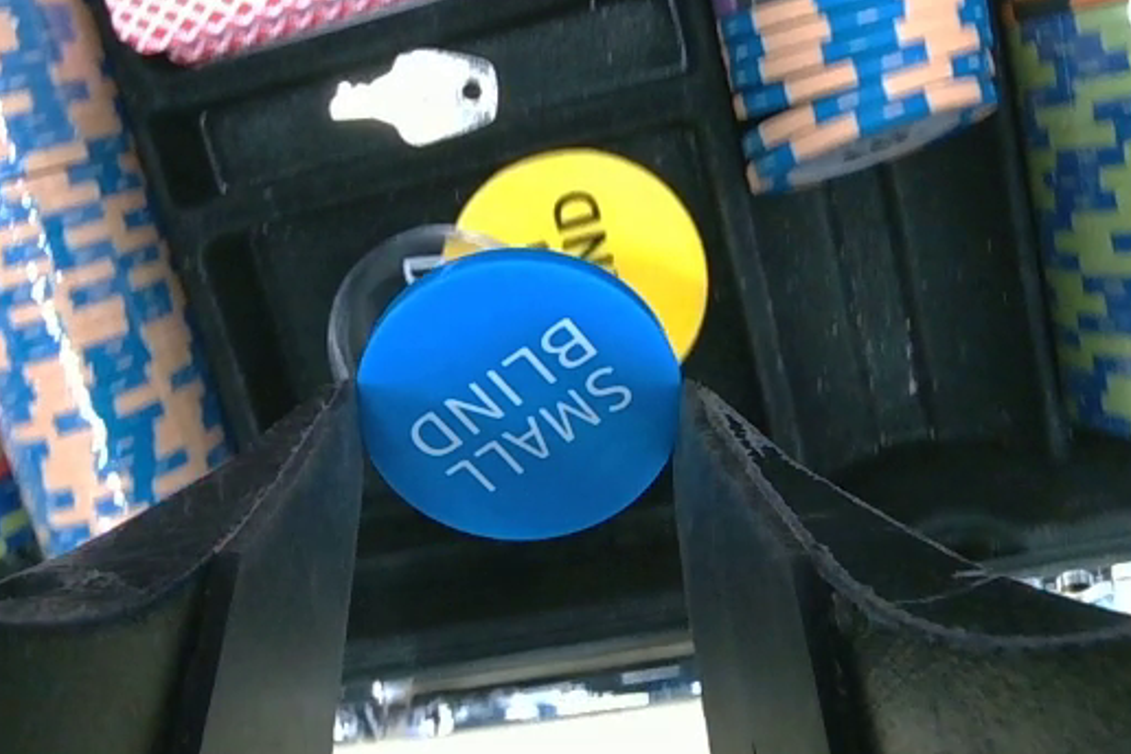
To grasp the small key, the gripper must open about 1.8 cm.
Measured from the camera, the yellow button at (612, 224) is 17.7 cm away.
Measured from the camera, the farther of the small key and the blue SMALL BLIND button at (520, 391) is the small key.
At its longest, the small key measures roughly 3.1 cm.
